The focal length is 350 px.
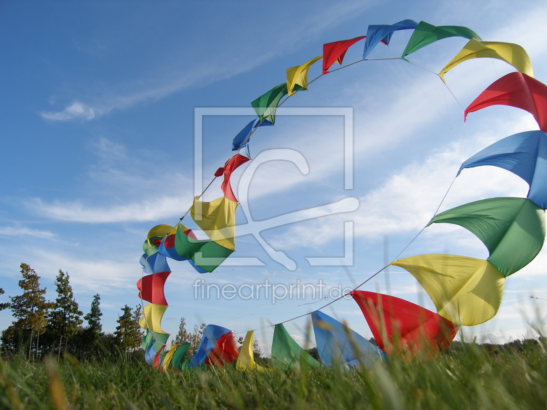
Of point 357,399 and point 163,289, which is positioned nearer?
point 357,399

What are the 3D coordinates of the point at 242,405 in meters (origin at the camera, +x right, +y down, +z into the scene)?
(-0.08, 0.49, 0.85)

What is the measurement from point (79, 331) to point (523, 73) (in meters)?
23.8

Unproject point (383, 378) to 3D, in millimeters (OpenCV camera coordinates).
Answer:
(182, 287, 576)

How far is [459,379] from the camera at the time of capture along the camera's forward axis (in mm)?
1099

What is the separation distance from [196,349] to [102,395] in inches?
139

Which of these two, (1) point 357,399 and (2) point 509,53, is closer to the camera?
(1) point 357,399

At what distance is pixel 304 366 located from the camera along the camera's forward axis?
1.38 metres

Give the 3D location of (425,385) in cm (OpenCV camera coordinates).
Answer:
(42, 50, 96)

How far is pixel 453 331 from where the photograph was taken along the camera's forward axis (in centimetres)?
237

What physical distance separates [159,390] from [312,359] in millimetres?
1917

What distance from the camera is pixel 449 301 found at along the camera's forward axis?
2545 millimetres

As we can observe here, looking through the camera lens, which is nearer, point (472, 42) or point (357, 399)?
point (357, 399)

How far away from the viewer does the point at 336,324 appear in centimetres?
311

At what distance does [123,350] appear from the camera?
2.27 metres

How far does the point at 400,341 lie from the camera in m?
2.37

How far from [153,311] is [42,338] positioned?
18866mm

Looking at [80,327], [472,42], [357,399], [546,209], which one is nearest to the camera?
[357,399]

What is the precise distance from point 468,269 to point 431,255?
0.27m

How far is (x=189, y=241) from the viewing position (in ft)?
14.1

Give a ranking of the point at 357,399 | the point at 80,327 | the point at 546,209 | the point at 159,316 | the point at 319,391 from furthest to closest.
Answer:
the point at 80,327, the point at 159,316, the point at 546,209, the point at 319,391, the point at 357,399

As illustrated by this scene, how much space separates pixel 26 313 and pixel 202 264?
56.2 feet

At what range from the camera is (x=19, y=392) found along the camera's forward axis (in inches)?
45.7
